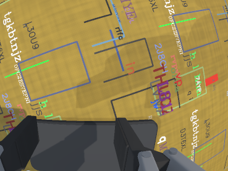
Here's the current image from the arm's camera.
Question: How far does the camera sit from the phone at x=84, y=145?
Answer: 14.7 cm

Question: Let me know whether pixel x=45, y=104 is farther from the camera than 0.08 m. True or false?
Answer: True

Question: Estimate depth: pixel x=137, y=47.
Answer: 14.8 cm

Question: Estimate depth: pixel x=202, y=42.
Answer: 15.9 cm

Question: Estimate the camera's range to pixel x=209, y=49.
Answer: 16.2 cm

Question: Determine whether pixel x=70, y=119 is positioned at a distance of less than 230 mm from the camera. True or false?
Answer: True

